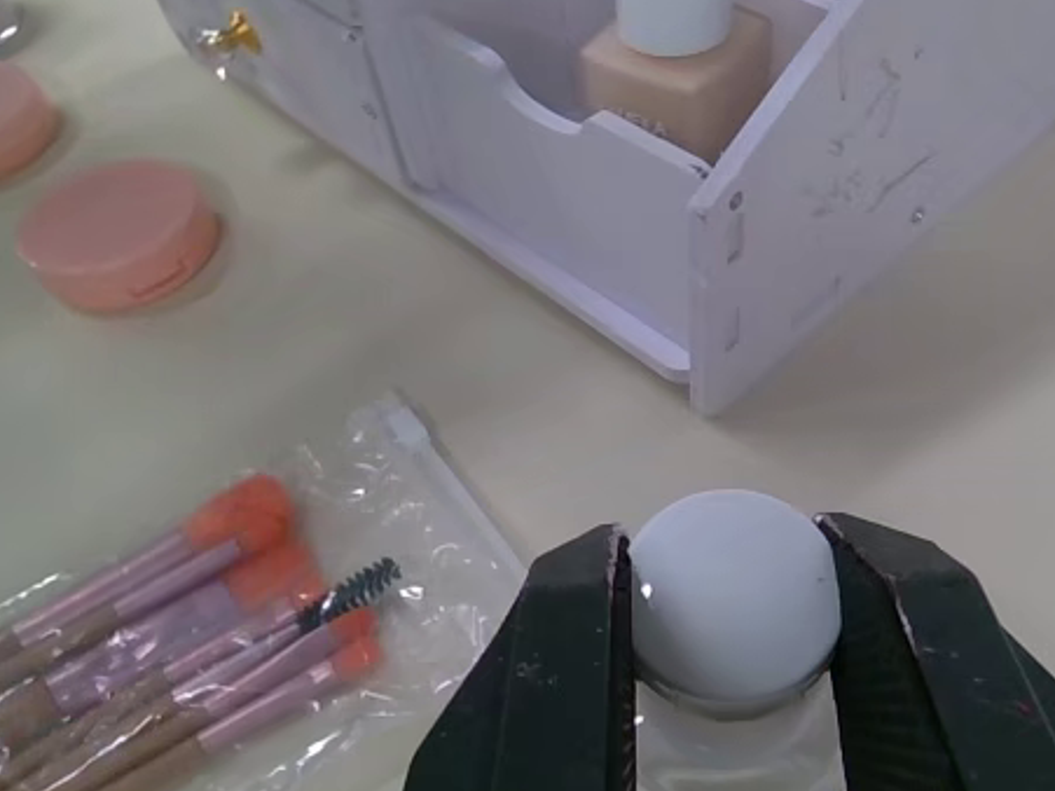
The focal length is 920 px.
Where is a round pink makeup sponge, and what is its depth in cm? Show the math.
Location: (122, 235)
Endpoints: (41, 276), (204, 194)
Size in the image = sqrt((204 - 41)**2 + (276 - 194)**2) = 182 px
Physical size ~ 5.2 cm
Distance from the camera = focal length * physical size / size in the image = 920 * 5.2 / 182 = 26.3 cm
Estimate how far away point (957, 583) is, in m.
0.077
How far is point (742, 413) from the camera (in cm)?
23.6
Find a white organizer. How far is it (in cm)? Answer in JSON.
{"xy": [424, 36], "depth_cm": 23.0}
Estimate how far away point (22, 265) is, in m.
0.288
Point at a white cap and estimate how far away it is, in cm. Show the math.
Location: (738, 586)
Endpoints: (730, 493), (742, 706)
Size in the image = sqrt((742 - 730)**2 + (706 - 493)**2) = 213 px
Physical size ~ 2.0 cm
Distance from the camera = focal length * physical size / size in the image = 920 * 2.0 / 213 = 8.6 cm
